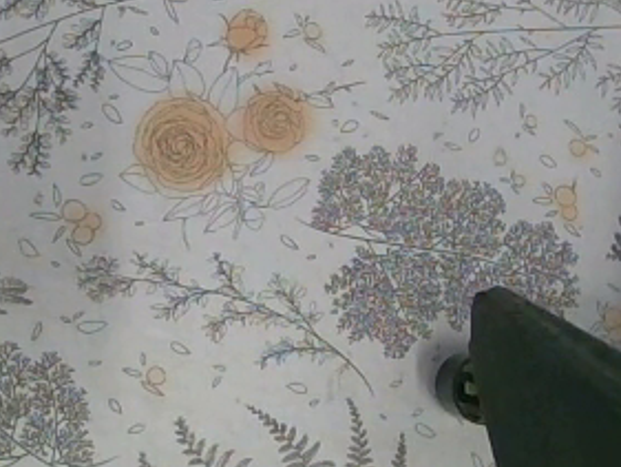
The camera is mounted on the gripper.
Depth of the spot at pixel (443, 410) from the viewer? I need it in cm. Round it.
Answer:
Roughly 38 cm
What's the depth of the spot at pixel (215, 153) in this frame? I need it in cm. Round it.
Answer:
Roughly 35 cm
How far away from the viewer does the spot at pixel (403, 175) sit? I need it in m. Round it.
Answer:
Roughly 0.38 m
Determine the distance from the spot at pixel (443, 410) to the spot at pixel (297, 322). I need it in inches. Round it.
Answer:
Roughly 3 in
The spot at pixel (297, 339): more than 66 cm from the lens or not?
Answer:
No
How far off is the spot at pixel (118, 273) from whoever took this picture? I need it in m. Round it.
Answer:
Roughly 0.33 m
